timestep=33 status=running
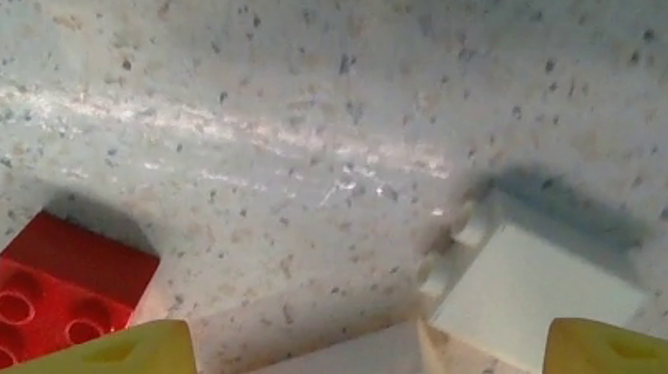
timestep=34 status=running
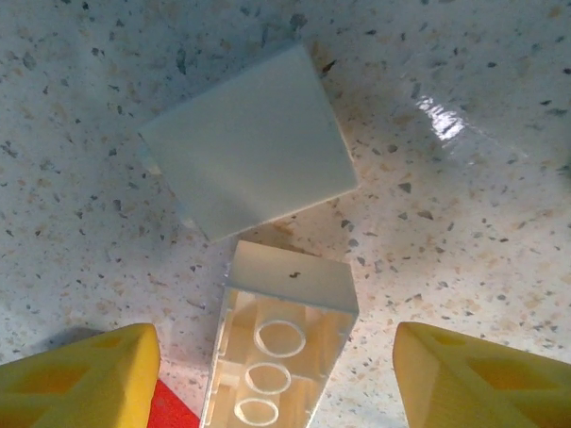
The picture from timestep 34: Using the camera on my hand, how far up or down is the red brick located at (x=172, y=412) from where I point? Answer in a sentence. The gripper-frame vertical offset from the gripper line to the red brick located at (x=172, y=412) comes out to 59 millimetres down.
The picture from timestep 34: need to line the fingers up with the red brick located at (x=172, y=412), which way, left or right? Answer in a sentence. The red brick located at (x=172, y=412) is positioned to the gripper's left.
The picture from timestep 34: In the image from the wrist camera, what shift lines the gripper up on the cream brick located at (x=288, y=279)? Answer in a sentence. In the plane at right angles to the fingers, the tool must move to align with the cream brick located at (x=288, y=279) by 3 millimetres to the right and 16 millimetres up.
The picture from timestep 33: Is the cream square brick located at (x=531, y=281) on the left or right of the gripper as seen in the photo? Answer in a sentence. In the photo, the cream square brick located at (x=531, y=281) is found to the right of the gripper.
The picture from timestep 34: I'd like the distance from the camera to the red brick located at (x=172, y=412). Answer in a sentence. The depth at the red brick located at (x=172, y=412) is 138 millimetres.
